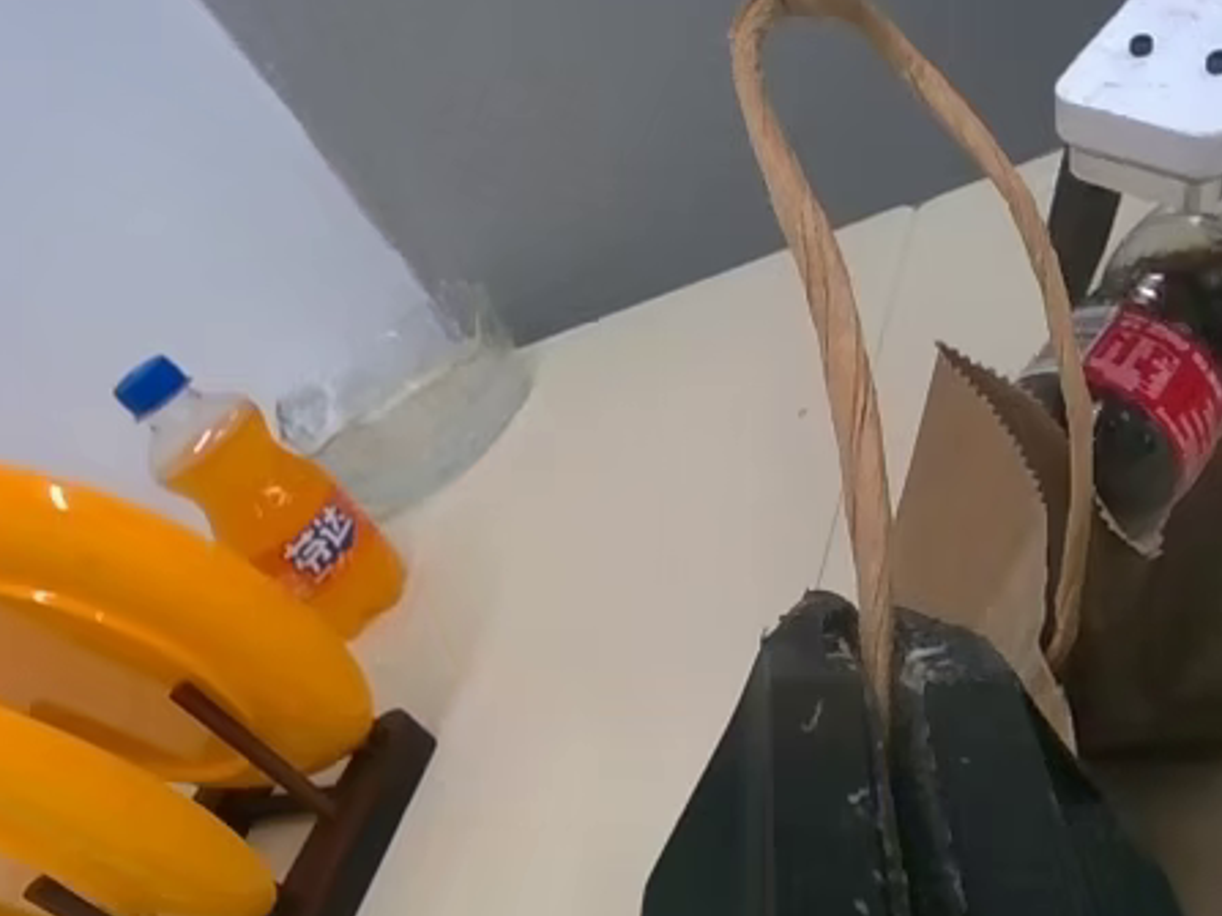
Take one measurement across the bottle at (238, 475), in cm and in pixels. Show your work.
Actual span ≈ 14.9 cm
Opposite edges: (132, 373), (381, 612)
Span in pixels = √((381 - 132)² + (612 - 373)²) = 345 px
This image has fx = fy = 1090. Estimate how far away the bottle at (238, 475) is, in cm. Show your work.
Distance = focal length · actual span / span in pixels = 1090 · 14.9 / 345 = 47.1 cm
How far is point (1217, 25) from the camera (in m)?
0.245
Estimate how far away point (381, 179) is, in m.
0.736
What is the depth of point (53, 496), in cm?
32.1
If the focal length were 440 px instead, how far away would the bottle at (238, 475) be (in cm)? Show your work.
Distance = focal length · actual span / span in pixels = 440 · 14.9 / 345 = 19.0 cm
